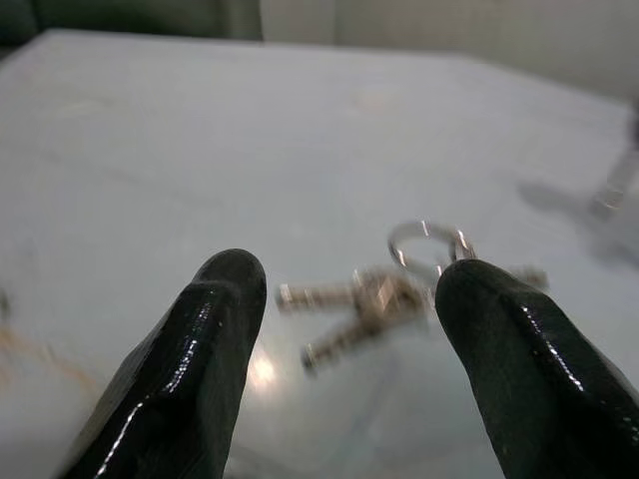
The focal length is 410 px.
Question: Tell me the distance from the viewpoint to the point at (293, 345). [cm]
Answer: The depth is 15.1 centimetres.

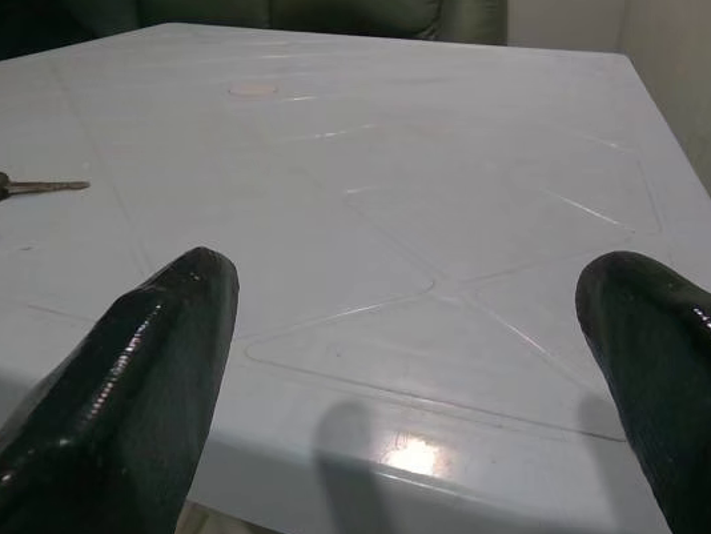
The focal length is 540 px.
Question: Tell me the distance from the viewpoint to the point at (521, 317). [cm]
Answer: The depth is 23.1 centimetres.

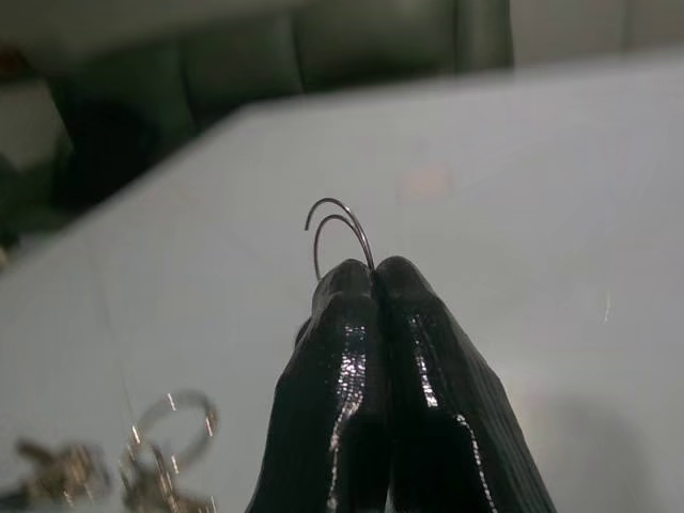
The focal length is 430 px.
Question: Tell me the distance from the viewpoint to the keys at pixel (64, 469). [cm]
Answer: The depth is 20.0 centimetres.

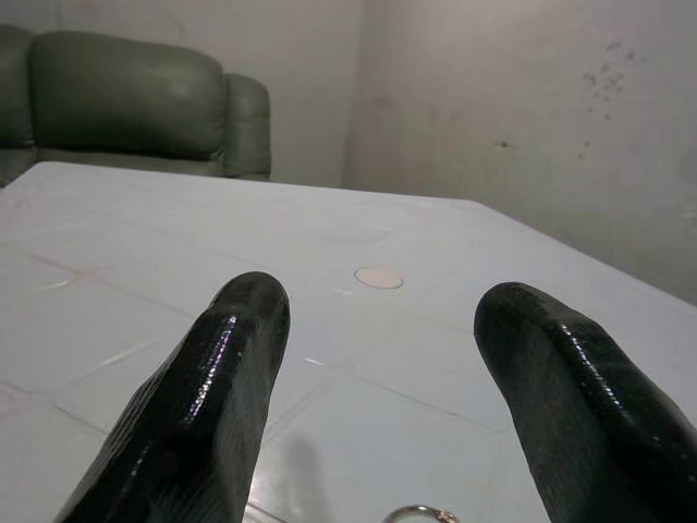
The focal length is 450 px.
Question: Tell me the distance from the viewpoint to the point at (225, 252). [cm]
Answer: The depth is 46.2 centimetres.

